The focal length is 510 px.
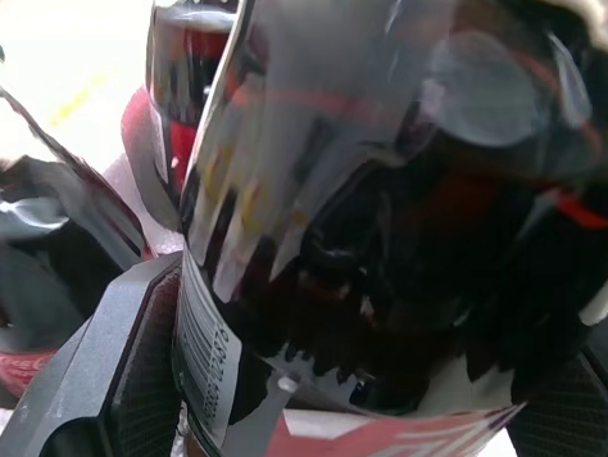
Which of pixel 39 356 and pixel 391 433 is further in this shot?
pixel 39 356

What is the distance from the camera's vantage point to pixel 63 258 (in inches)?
3.83

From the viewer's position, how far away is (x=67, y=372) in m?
0.063

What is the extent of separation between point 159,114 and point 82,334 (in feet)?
0.335

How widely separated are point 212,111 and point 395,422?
0.148 ft

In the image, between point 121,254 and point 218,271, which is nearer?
point 218,271

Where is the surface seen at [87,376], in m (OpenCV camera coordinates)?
(-0.027, 0.019, 0.062)

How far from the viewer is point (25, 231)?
0.301 feet

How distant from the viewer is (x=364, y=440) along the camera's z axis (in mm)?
61

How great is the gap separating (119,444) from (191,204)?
3.1cm

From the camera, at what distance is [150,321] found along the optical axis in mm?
73

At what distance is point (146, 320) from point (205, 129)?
0.093 ft

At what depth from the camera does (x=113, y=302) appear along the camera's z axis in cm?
7.7

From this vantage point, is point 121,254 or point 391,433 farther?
point 121,254

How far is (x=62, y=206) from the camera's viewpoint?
0.097 meters

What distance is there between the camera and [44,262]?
0.312 feet

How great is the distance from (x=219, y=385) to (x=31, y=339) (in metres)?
0.062

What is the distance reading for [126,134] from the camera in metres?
0.171

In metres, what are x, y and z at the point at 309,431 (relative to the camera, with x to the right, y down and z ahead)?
(0.001, 0.025, 0.061)

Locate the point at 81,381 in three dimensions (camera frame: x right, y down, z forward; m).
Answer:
(-0.028, 0.019, 0.061)
